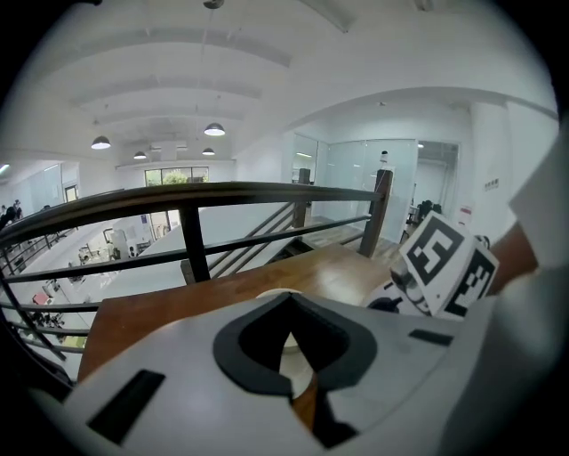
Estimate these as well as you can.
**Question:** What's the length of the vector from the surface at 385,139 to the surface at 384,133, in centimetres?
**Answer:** 15.0 centimetres

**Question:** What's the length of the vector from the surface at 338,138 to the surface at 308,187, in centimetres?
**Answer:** 388.5 centimetres

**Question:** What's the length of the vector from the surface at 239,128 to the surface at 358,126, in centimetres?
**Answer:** 373.8 centimetres

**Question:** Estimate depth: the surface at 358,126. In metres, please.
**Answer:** 2.749 metres

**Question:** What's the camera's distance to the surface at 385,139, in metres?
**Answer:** 2.386 metres

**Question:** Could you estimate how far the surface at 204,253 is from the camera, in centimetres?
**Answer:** 43.4 centimetres

